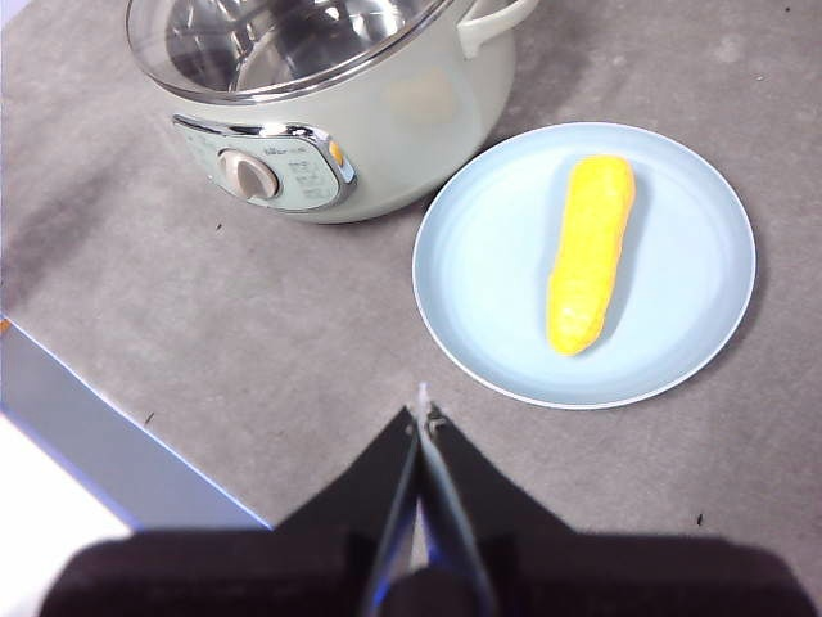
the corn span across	3.6 centimeters.
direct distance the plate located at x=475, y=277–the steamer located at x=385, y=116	11.7 centimeters.
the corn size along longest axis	12.9 centimeters.
